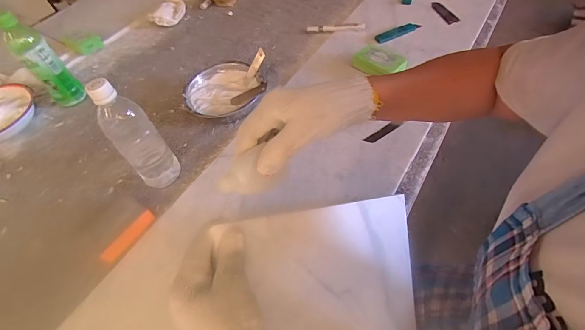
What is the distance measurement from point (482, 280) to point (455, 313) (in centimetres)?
23.6

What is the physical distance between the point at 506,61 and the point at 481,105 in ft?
0.175

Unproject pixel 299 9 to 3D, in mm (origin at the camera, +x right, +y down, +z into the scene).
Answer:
(18, -429, 874)

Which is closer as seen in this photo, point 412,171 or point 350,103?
point 350,103

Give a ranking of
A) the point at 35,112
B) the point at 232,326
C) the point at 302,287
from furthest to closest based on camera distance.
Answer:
the point at 35,112 → the point at 302,287 → the point at 232,326

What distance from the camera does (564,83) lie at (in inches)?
10.17

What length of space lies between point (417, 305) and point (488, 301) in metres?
0.274

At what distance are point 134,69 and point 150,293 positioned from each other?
55.4 centimetres

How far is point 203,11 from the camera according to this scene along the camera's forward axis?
2.936 feet

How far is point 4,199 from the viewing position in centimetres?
56.5

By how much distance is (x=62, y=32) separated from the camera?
0.924 meters

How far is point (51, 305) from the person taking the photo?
0.444 meters

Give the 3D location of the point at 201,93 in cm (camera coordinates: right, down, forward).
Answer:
(-18.7, -14.5, 64.6)

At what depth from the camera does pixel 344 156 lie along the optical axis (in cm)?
54.2

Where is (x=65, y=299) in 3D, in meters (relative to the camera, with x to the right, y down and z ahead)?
(-0.321, 0.190, 0.446)

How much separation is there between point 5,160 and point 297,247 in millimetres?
643

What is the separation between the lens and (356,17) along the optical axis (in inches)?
30.33

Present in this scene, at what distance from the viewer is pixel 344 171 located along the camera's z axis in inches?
20.84

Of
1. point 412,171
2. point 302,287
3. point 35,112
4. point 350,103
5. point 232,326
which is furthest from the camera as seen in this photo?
point 35,112

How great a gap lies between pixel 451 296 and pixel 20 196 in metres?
0.742

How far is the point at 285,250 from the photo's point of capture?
0.346m

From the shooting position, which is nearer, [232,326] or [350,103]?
[232,326]

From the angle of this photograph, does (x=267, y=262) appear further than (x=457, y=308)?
No
